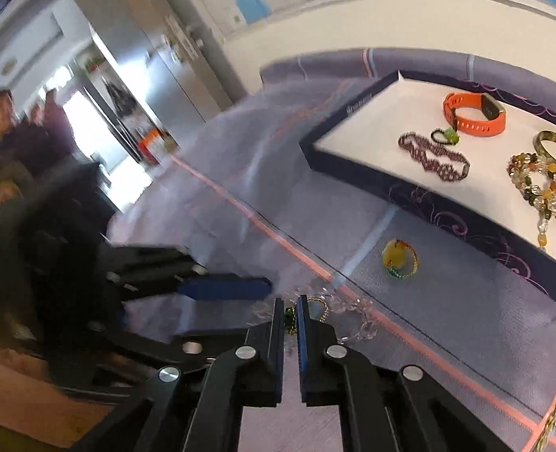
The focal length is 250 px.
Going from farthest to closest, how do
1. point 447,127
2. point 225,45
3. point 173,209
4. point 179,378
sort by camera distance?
point 225,45, point 173,209, point 447,127, point 179,378

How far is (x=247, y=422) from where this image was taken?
0.358ft

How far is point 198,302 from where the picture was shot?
183 mm

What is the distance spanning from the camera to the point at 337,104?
286 mm

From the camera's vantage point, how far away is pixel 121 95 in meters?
2.56

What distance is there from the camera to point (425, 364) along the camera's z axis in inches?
3.63

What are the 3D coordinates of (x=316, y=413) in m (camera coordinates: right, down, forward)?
(0.019, 0.098, 0.100)

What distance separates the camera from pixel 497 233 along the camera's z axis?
0.09 meters

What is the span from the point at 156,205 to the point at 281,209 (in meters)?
0.22

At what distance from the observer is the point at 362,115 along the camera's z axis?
0.743ft

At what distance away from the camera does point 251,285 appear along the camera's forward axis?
154 millimetres

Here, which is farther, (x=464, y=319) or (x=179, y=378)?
(x=464, y=319)

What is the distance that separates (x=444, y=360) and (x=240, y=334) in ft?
0.35

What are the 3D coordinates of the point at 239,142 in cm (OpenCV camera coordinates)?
(-5.4, -11.7, 32.8)

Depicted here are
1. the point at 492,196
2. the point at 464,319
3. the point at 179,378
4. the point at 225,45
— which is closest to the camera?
the point at 179,378

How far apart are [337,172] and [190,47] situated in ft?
1.98

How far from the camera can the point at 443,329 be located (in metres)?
0.10

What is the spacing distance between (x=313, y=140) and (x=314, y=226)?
83 mm

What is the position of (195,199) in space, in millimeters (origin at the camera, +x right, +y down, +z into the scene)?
(-100, -32, 284)

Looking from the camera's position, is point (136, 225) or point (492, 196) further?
point (136, 225)

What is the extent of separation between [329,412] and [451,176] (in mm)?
177

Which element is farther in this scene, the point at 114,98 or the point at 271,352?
the point at 114,98

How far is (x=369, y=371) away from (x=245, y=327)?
0.346 ft
